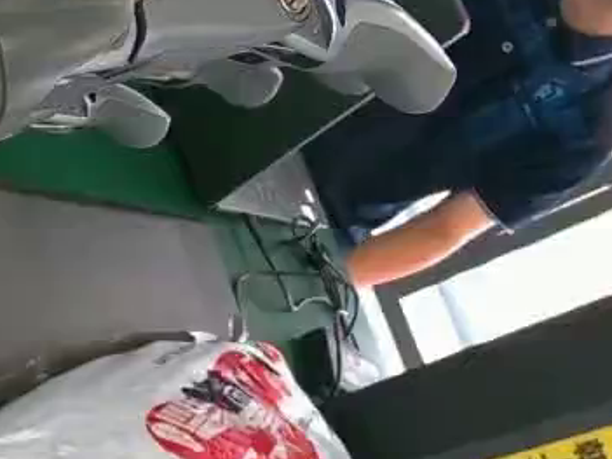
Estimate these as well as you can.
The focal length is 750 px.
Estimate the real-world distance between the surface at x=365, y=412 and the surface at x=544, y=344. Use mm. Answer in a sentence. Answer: Between the surface at x=365, y=412 and the surface at x=544, y=344, the distance is 110 millimeters.
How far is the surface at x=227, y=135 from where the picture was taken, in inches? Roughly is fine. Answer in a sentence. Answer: The surface at x=227, y=135 appears at a camera distance of 23 inches.
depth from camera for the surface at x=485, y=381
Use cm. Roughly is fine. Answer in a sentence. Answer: Seen from the camera, the surface at x=485, y=381 lies at a depth of 40 centimeters.
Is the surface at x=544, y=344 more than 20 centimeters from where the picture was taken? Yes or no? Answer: Yes
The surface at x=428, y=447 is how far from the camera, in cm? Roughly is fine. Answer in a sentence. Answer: The distance between the lens and the surface at x=428, y=447 is 41 centimeters.
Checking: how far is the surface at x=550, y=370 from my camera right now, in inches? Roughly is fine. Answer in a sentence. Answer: Relative to the camera, the surface at x=550, y=370 sits at a depth of 15 inches.
